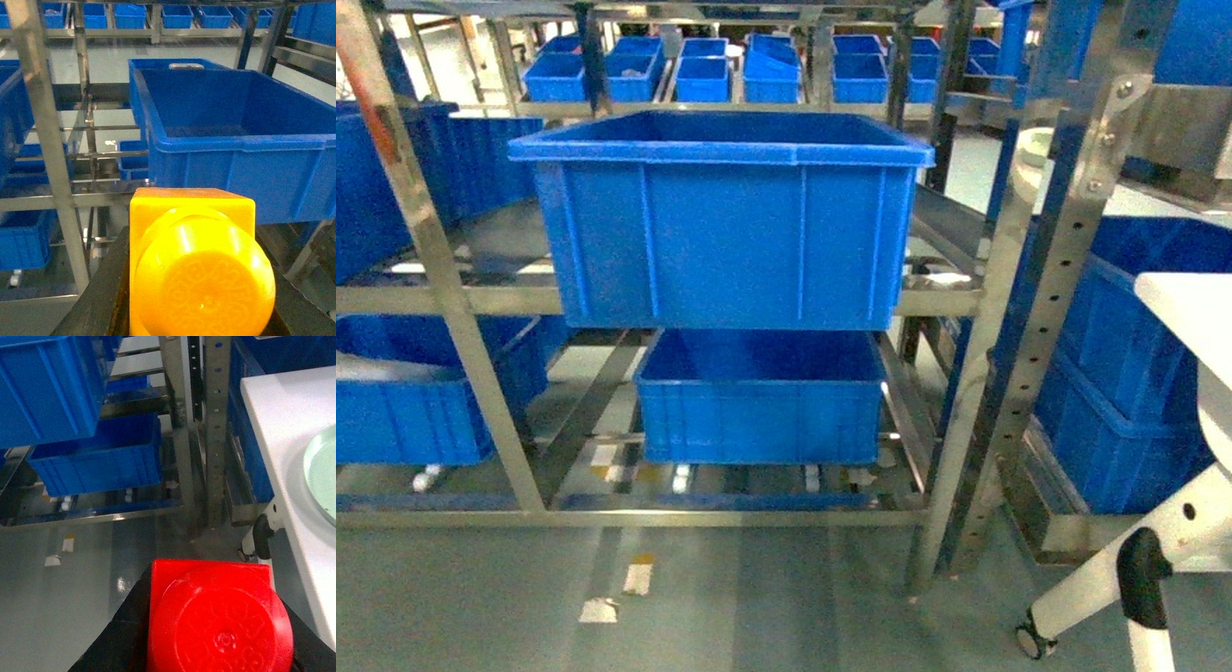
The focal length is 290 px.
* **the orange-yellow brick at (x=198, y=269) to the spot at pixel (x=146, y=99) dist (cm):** 51
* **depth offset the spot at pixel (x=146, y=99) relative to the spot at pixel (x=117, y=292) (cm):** 48
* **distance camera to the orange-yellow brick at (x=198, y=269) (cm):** 6
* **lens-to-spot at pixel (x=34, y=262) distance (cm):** 86
